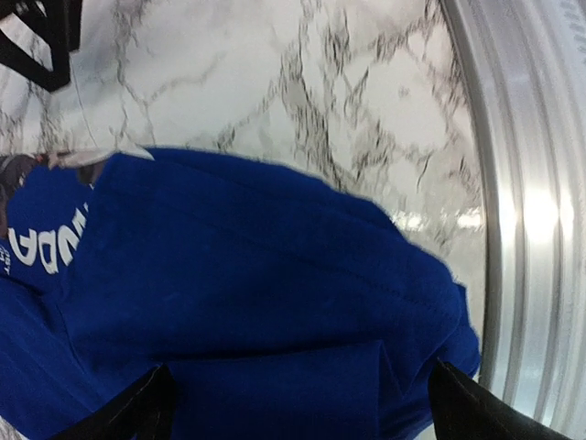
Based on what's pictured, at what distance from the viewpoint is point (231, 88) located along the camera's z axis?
0.151m

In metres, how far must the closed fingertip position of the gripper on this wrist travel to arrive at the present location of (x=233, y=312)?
0.036

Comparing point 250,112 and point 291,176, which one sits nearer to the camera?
point 291,176

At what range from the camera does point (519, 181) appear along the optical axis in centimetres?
13.6

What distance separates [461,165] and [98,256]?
0.186 metres

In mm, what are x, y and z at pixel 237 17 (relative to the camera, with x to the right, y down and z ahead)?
(-36, -123, 152)

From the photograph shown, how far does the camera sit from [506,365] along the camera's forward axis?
0.439ft

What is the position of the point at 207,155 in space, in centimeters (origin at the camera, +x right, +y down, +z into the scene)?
(-4.0, -3.1, 12.9)

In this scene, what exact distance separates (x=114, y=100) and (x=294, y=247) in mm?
151

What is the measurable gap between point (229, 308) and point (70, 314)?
0.316 feet

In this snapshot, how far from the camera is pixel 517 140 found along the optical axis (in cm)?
13.7

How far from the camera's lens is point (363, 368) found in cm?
9.2

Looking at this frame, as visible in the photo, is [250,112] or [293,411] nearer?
[293,411]

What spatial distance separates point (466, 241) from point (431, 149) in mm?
49

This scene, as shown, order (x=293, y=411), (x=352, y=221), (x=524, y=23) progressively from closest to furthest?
(x=293, y=411) < (x=352, y=221) < (x=524, y=23)

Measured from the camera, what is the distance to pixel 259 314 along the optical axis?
10.6 cm

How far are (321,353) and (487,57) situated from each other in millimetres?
179

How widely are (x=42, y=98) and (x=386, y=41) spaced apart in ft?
0.812

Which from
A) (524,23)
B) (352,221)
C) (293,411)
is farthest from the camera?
(524,23)

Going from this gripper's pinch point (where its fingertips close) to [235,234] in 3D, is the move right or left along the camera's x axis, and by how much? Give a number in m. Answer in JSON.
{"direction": "left", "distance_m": 0.024}

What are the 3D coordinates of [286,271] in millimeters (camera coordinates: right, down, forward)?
(-4, 16, 108)

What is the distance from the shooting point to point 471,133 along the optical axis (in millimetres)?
139

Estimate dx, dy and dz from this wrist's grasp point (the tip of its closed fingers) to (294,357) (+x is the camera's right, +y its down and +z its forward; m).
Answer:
(-0.002, -0.009, 0.004)

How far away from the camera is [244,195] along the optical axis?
0.383 feet

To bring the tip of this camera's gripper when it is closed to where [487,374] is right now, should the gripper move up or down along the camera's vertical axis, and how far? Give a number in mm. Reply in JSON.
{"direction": "down", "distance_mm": 28}

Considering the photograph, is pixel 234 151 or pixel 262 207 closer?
pixel 262 207

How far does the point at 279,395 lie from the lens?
91 mm
